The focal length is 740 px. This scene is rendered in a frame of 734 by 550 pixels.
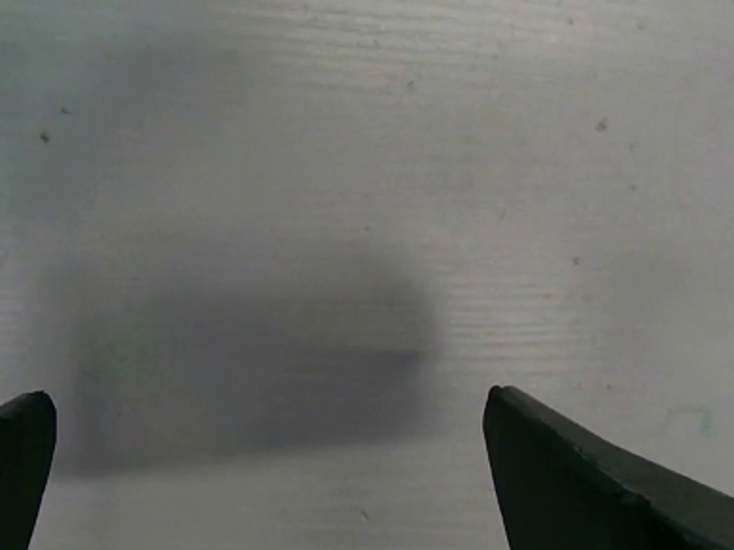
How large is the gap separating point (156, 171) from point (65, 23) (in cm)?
3.3

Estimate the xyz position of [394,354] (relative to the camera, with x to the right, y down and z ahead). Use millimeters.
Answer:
(6, 18, 171)

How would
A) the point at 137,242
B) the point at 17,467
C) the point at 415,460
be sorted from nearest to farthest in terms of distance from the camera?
the point at 17,467, the point at 137,242, the point at 415,460

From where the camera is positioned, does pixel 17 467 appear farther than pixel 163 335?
No

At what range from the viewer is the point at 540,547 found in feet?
0.39

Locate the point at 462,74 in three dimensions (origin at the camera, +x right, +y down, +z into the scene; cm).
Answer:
(2.0, -4.2, 15.7)

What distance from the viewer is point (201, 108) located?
0.15m

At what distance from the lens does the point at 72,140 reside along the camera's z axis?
0.14 meters

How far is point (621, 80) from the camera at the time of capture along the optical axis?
0.17 meters

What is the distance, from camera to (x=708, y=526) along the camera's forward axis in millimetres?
83

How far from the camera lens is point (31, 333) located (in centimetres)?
15.3

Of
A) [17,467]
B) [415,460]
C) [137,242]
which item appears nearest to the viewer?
[17,467]

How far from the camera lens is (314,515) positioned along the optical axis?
0.584 feet

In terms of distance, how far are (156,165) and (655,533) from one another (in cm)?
11.3

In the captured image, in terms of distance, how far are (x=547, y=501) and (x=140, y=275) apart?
0.09 meters

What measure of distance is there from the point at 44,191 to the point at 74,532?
0.263 feet

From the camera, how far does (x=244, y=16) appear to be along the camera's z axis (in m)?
0.15

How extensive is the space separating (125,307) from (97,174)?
2.9cm

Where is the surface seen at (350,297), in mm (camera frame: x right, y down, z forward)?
(-4, 5, 165)

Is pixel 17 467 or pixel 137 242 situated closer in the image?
pixel 17 467

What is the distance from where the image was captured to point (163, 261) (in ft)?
0.51

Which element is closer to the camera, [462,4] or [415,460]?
[462,4]

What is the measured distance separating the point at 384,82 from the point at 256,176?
3.3cm
